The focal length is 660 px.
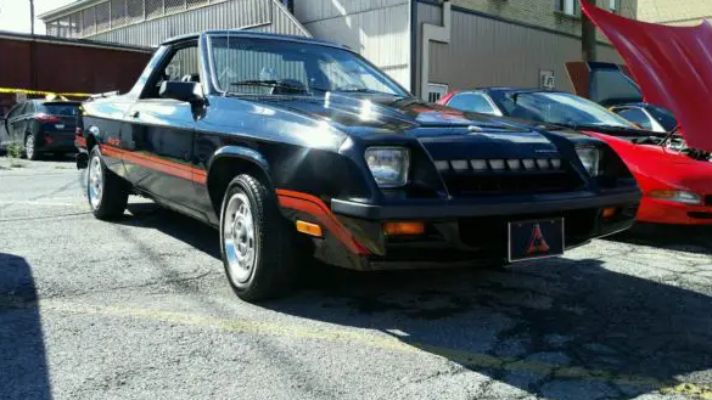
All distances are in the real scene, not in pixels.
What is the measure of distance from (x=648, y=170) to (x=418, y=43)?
10889mm

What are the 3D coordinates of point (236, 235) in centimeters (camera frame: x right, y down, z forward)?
(-63, 19, 348)

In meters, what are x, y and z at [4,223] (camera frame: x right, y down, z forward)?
(-3.01, 0.20, 5.62)

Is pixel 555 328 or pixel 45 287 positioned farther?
pixel 45 287

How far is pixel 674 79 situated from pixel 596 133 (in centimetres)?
77

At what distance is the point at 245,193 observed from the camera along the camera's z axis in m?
3.32

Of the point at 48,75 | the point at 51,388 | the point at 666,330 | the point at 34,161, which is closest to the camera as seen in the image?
the point at 51,388

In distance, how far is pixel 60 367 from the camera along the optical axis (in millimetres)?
2530

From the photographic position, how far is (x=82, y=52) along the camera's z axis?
21.0 m

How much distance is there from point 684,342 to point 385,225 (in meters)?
1.43

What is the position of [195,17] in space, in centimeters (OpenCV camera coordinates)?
(-526, -598, 2148)

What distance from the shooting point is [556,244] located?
3.03 metres

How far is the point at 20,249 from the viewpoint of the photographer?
15.0 ft

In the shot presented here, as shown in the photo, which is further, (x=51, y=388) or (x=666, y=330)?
(x=666, y=330)

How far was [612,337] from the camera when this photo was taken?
2942 mm

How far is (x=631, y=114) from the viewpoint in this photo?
7070mm

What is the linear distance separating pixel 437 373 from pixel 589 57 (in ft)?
45.3

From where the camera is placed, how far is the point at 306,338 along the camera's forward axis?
2.90 meters

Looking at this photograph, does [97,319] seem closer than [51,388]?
No

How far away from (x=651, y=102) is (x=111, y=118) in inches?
164

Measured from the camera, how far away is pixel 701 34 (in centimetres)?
523

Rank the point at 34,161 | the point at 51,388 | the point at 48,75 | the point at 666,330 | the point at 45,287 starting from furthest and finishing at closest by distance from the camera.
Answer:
the point at 48,75 → the point at 34,161 → the point at 45,287 → the point at 666,330 → the point at 51,388

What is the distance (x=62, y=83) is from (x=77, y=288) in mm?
19121
